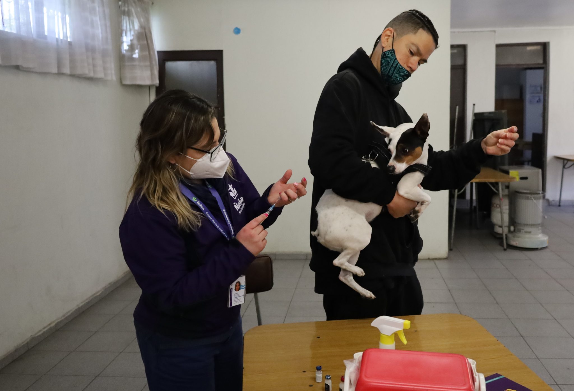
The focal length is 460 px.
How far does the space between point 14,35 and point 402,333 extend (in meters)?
2.80

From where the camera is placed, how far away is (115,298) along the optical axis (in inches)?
153

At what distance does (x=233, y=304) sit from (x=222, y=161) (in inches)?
16.7

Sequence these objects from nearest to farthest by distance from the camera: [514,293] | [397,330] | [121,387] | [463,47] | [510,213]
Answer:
[397,330] < [121,387] < [514,293] < [510,213] < [463,47]

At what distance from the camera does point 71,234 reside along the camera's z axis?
134 inches

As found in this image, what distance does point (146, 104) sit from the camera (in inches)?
190

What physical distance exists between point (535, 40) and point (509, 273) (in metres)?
4.94

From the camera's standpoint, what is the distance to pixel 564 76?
751 cm

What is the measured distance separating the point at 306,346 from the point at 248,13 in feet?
13.4

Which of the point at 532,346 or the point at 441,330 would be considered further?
the point at 532,346

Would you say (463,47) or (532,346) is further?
(463,47)

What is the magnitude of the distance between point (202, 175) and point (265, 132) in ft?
11.6

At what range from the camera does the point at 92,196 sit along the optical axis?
3.72m

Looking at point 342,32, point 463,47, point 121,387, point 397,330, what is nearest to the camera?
point 397,330

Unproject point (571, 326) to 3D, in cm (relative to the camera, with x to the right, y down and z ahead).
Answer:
(194, 90, 314)

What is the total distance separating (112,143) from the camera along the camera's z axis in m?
4.05

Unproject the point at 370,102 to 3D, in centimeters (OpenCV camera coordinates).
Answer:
(26, -29, 146)

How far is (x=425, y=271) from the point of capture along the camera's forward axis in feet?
14.6

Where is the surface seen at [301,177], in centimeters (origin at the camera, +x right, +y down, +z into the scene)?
(15, -19, 476)

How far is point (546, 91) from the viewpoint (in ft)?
25.0

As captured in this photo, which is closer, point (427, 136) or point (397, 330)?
point (397, 330)

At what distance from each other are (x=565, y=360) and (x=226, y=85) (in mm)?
3723

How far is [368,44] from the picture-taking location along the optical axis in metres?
4.59
